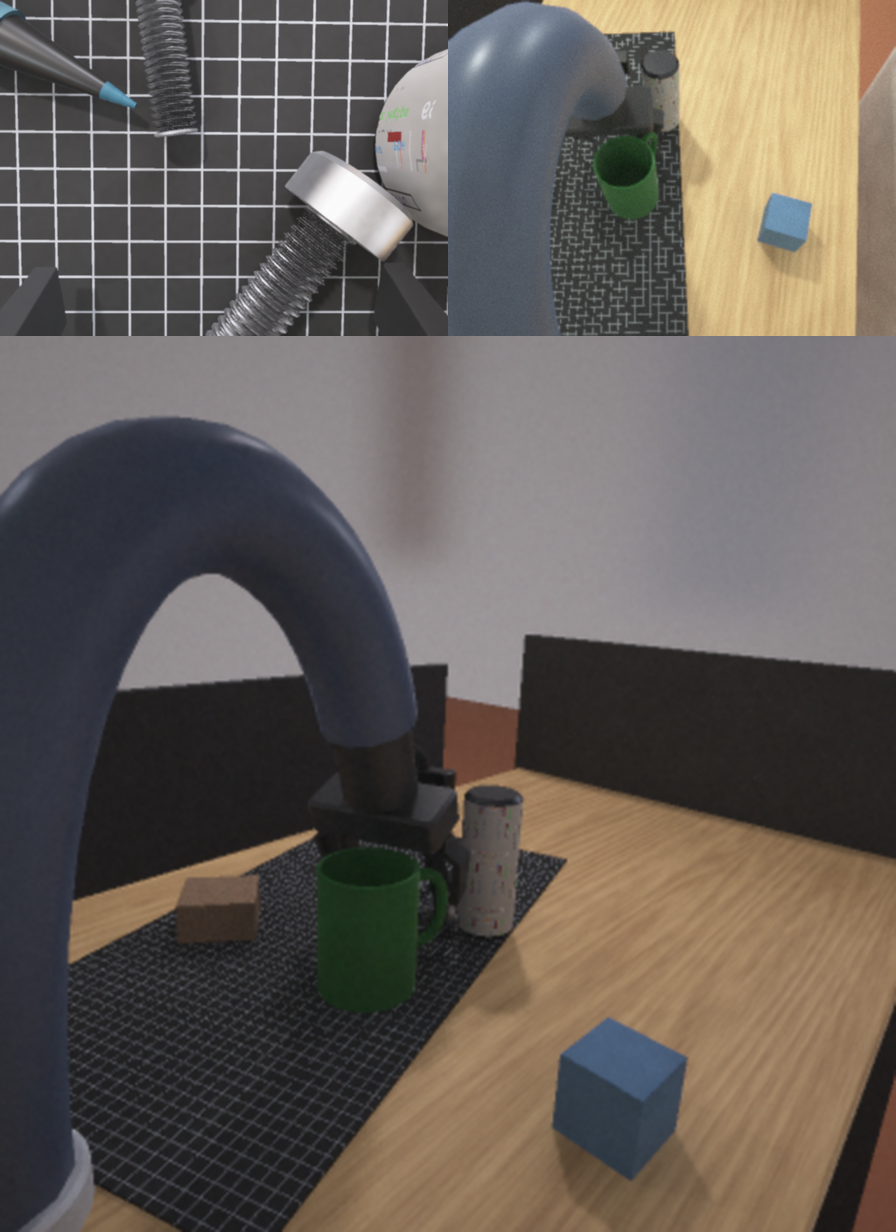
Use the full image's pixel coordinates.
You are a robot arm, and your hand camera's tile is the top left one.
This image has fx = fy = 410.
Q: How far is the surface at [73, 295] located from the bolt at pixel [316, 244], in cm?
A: 7
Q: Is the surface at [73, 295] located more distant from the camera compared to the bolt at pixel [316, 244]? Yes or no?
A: yes
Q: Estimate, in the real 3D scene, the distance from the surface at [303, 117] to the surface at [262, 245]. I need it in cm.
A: 4
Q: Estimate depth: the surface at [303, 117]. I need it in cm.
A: 12
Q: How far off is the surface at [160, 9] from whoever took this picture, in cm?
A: 10
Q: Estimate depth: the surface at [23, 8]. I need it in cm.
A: 12
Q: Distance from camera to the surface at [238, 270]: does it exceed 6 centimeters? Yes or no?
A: yes
